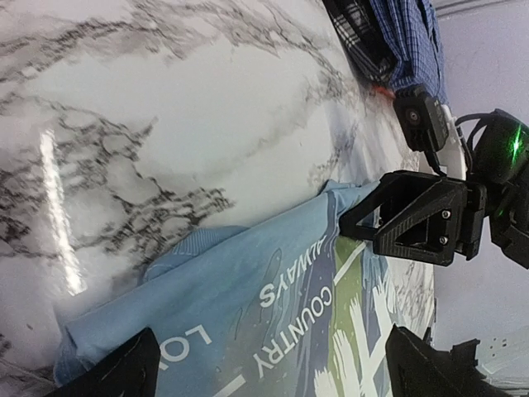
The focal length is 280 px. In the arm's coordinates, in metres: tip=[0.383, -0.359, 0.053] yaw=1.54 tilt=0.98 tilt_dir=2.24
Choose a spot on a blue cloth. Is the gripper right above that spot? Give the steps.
Blue cloth: at (408, 24)
Spot straight below the gripper: (216, 330)
Gap right in the image ~ 0.193 m
Gap up in the image ~ 0.271 m
Image right, in the arm's axes = (cos(yaw), sin(yaw)) = (cos(1.54), sin(1.54)) = (0.031, 1.000)
Image up, in the arm's axes = (-sin(yaw), cos(yaw)) = (-1.000, 0.031)
Move = gap right * image right + gap up * image up = 0.193 * (0.031, 1.000) + 0.271 * (-1.000, 0.031) = (-0.265, 0.201) m
New position = tip + move = (0.383, -0.359) + (-0.265, 0.201) = (0.118, -0.158) m
Length of the move = sqrt((-0.265)**2 + 0.201**2) = 0.333 m
Lined up (within 0.02 m)? 0.333 >= 0.02, so no
